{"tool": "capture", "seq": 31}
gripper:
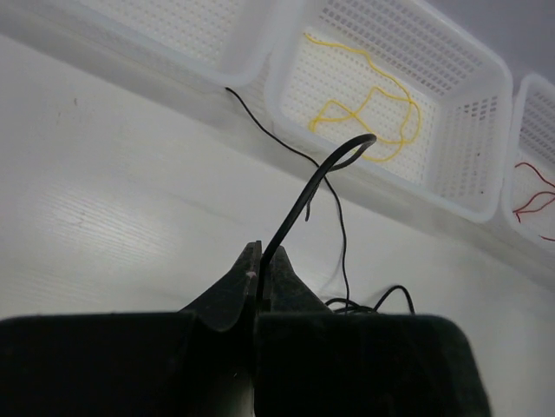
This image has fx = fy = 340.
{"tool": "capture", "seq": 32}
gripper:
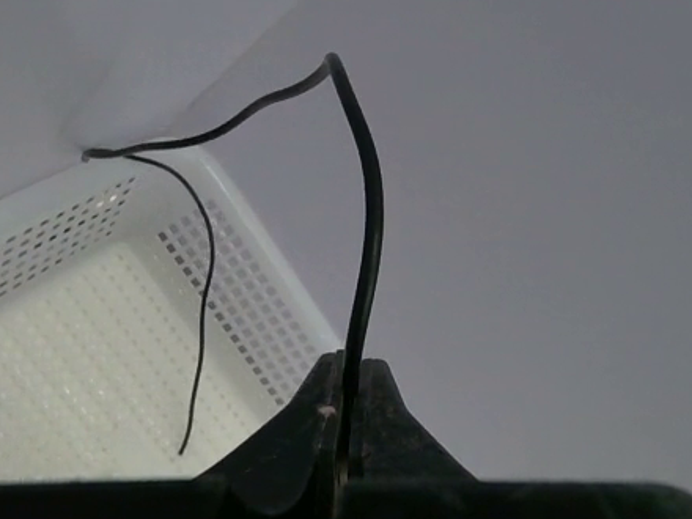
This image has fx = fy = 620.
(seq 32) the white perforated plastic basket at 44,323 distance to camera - 42 cm
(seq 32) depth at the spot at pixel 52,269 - 42 cm
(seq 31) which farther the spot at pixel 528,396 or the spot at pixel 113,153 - The spot at pixel 528,396
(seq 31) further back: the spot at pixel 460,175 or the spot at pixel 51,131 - The spot at pixel 460,175
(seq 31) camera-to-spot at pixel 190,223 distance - 40 cm
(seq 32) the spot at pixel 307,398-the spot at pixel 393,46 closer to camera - The spot at pixel 307,398
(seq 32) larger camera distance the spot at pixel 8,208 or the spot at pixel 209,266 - The spot at pixel 209,266
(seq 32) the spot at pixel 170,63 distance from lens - 30 cm
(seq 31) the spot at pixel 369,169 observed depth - 38 cm
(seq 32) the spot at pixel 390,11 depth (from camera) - 30 cm
